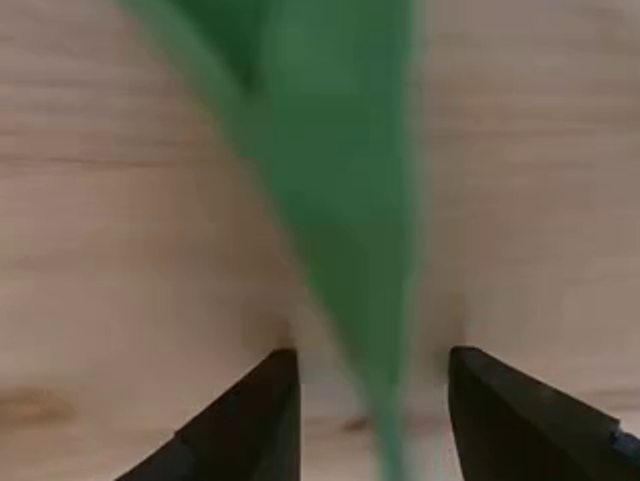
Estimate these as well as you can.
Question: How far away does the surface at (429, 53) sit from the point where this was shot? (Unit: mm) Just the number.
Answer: 94

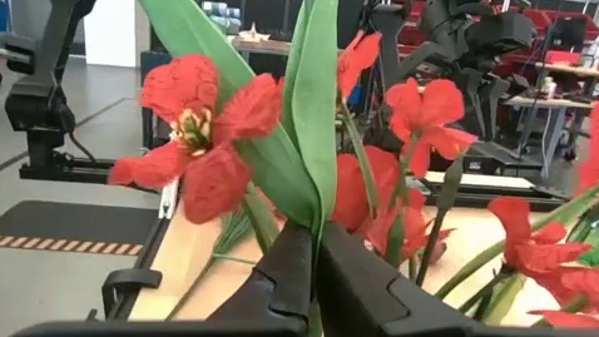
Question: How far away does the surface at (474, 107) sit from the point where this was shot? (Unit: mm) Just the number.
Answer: 492

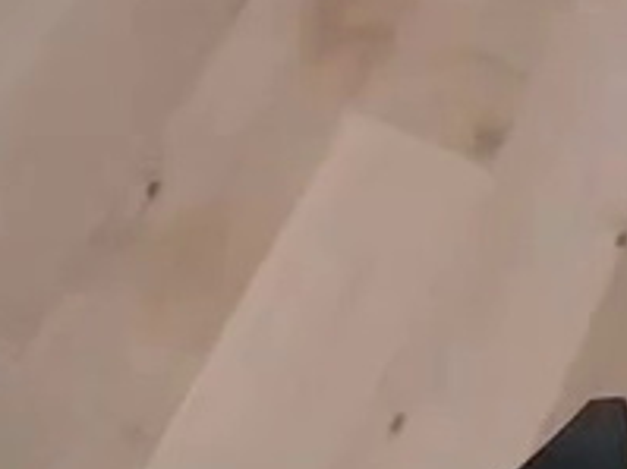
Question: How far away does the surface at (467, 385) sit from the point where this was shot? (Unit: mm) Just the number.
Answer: 284

